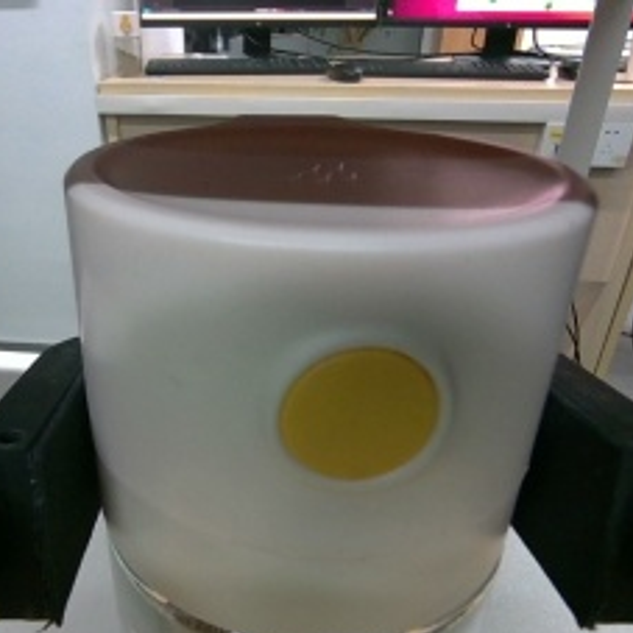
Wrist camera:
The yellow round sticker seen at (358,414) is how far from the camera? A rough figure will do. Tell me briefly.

Around 6 cm.

